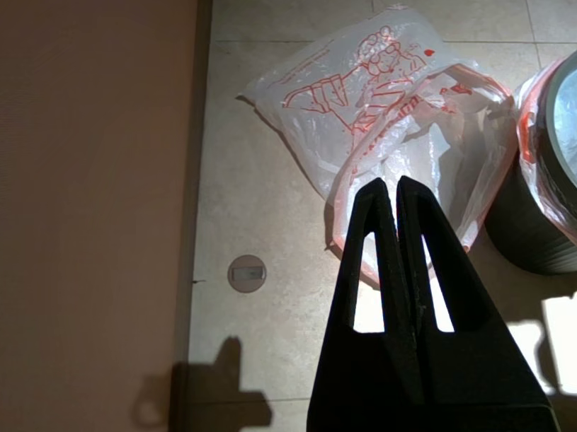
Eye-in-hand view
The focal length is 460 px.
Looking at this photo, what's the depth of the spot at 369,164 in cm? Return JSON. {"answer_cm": 76.4}
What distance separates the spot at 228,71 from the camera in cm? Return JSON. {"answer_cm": 91.7}
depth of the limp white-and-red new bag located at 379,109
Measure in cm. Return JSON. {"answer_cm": 76.5}
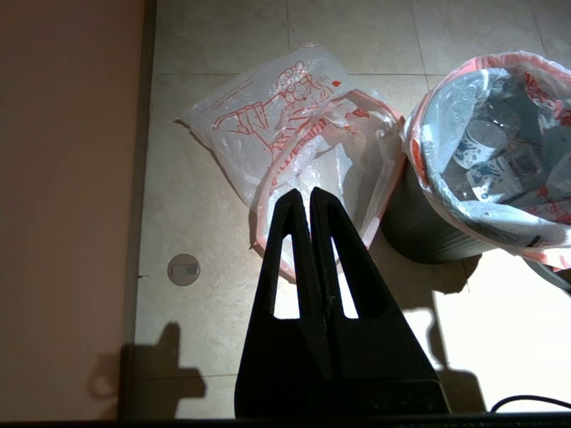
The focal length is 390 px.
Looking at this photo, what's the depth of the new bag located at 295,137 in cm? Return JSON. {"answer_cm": 77.7}
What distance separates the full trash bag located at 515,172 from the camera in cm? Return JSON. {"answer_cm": 61.4}
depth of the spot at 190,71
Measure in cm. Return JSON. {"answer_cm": 93.0}
